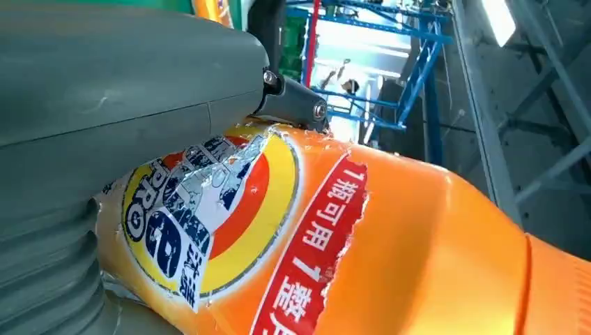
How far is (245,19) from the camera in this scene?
1.070 metres

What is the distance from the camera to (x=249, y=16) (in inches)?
42.16

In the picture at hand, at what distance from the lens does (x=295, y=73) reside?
11.646 feet
